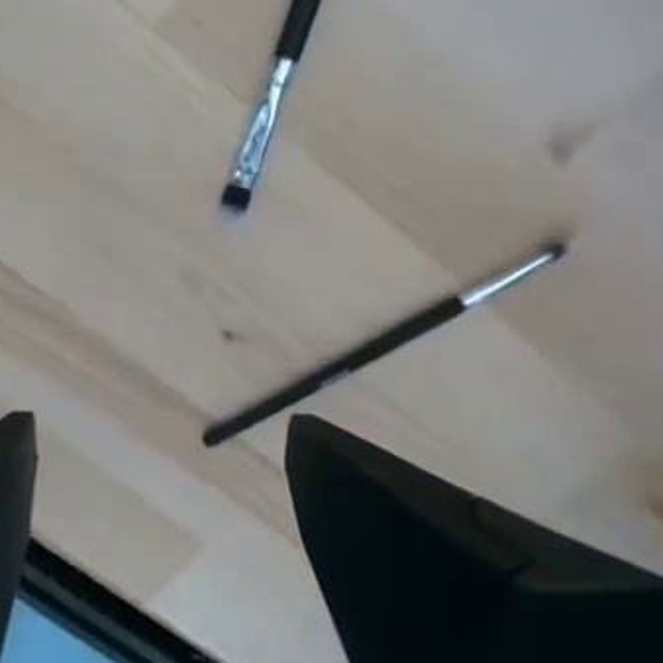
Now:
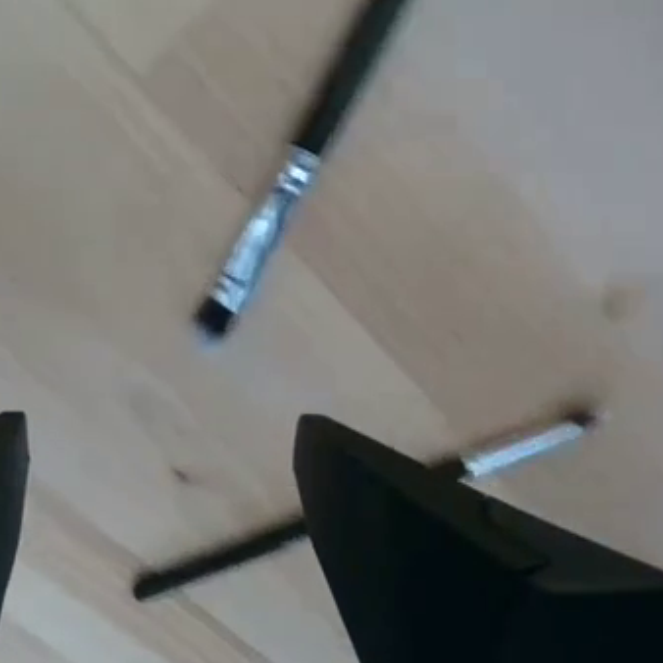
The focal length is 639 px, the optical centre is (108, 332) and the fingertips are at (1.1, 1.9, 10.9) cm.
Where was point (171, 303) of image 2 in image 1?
[201, 195]
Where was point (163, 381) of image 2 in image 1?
[204, 258]
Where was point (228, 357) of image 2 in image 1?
[250, 232]
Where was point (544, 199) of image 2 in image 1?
[482, 69]
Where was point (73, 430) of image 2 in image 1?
[142, 306]
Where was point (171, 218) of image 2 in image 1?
[193, 129]
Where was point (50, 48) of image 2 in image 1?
[92, 18]
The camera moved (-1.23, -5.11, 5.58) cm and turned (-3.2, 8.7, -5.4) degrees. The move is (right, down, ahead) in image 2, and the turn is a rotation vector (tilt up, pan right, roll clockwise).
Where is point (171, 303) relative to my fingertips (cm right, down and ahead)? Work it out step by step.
Match in image 1: (201, 195)
Lens distortion: small
With the camera's turn undone = (201, 195) rotated by (3.2, -8.7, 5.4) degrees = (118, 164)
Disparity in y = 164 − 303 = -139 px
Pixels from centre = 164 − 332 = -168 px
Depth = (focal length × move down − pixels from centre × move ahead) / disparity = (639 × (-5.11) − (-168) × 5.58) / (-139) = (-3265.29 − (-937.44)) / (-139) = -2327.85 / (-139) = 16.7 cm
Right of the camera = (x − centre x) × depth / focal length = (171 − 108) × 16.7 / 639 = 1.6 cm
Down from the camera = (y − centre y) × depth / focal length = (303 − 332) × 16.7 / 639 = -0.8 cm
From the fingertips = (right, down, depth) − fingertips = (1.6, -0.8, 16.7) − (1.1, 1.9, 10.9) = (0.5, -2.7, 5.8) cm
If I closed now, would that point be between the fingertips? no
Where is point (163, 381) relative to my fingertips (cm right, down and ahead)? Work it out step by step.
Match in image 1: (204, 258)
Lens distortion: small
With the camera's turn undone = (204, 258) rotated by (3.2, -8.7, 5.4) degrees = (115, 227)
Disparity in y = 227 − 381 = -154 px
Pixels from centre = 227 − 332 = -105 px
Depth = (focal length × move down − pixels from centre × move ahead) / disparity = (639 × (-5.11) − (-105) × 5.58) / (-154) = (-3265.29 − (-585.9)) / (-154) = -2679.39 / (-154) = 17.4 cm
Right of the camera = (x − centre x) × depth / focal length = (163 − 108) × 17.4 / 639 = 1.5 cm
Down from the camera = (y − centre y) × depth / focal length = (381 − 332) × 17.4 / 639 = 1.3 cm
From the fingertips = (right, down, depth) − fingertips = (1.5, 1.3, 17.4) − (1.1, 1.9, 10.9) = (0.4, -0.6, 6.5) cm
If I closed now, would that point be between the fingertips? no
